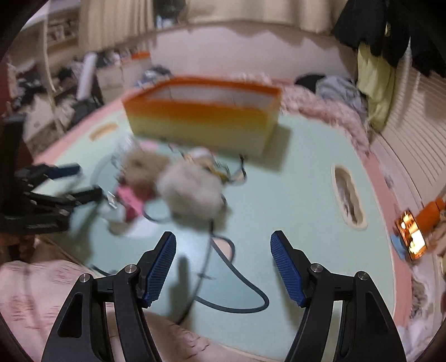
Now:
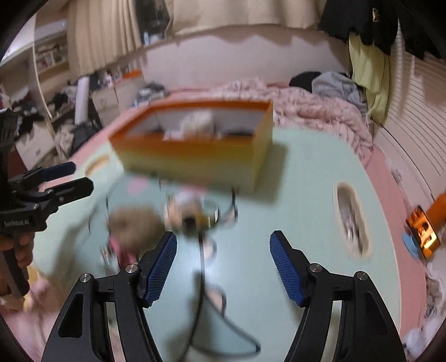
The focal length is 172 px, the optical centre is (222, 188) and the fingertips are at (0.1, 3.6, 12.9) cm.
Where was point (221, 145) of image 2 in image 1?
[235, 113]
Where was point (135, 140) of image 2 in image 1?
[152, 104]
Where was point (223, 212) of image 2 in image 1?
[232, 173]
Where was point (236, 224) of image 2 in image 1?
[245, 183]
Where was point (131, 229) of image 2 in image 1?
[145, 175]
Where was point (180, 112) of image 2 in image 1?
[193, 87]
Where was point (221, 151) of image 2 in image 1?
[233, 119]
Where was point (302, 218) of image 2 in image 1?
[303, 187]
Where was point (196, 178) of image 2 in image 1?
[206, 145]
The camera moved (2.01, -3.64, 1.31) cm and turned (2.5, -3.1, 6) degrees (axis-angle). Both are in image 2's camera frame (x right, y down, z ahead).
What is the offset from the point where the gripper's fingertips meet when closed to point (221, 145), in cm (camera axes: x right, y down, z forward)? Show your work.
In image 1: (235, 113)
Lens distortion: too large to triangulate
Depth: about 16.5 cm
Right of the camera: about -0.2 cm
Down from the camera: about -4.3 cm
From the fingertips = (right, down, depth) - fingertips = (-0.2, -4.3, 16.5) - (0.1, 3.6, 12.9) = (-0.3, -7.9, 3.6) cm
If I closed now, would that point be between the fingertips? no
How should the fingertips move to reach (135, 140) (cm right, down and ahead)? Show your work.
In image 1: (152, 104)
Lens distortion: large, but it has little effect on this depth
Without the rotation = (152, 104) rotated by (-2.5, 3.1, -6) degrees = (156, 122)
Shift in x = 156 - 135 = 21 px
Pixels from centre = 156 - 222 = -66 px
Depth = (focal length * move right - pixels from centre * move ahead) / shift = (172 * 2.01 - (-66) * 1.31) / 21 = (345.72 - (-86.46)) / 21 = 432.18 / 21 = 20.6 cm
Right of the camera: about -11.9 cm
Down from the camera: about -6.5 cm
From the fingertips = (right, down, depth) - fingertips = (-11.9, -6.5, 20.6) - (0.1, 3.6, 12.9) = (-12.0, -10.1, 7.7) cm
If I closed now, would that point be between the fingertips? no
